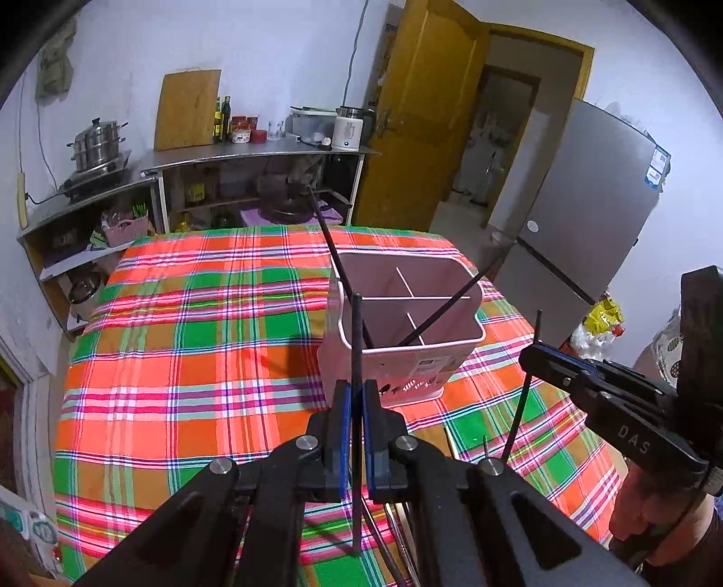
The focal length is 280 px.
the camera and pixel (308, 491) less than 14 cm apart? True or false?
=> True
